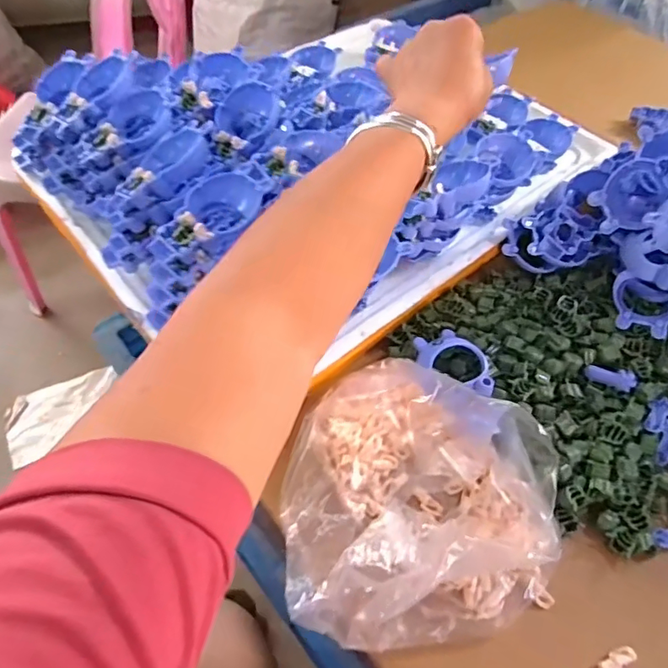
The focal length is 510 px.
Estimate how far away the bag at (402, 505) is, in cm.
37.1
